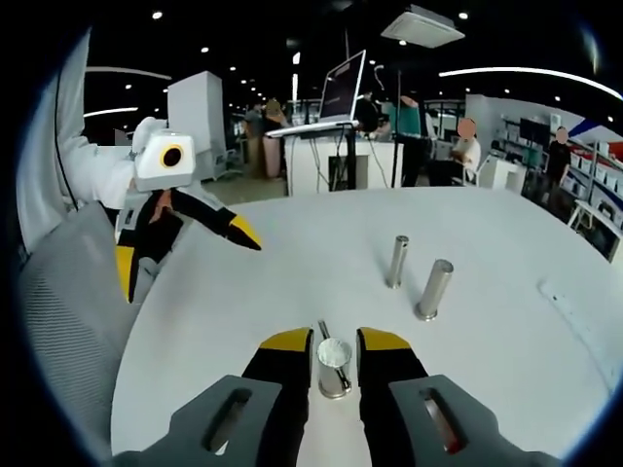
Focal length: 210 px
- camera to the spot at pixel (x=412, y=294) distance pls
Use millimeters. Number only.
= 214
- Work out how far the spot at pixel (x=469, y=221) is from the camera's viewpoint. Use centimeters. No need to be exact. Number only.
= 37
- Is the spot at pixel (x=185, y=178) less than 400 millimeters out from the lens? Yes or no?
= Yes
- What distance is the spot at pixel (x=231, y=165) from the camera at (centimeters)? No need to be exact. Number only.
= 430
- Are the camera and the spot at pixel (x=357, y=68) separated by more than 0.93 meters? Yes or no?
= No
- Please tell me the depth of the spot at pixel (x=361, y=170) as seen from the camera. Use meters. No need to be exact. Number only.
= 2.03
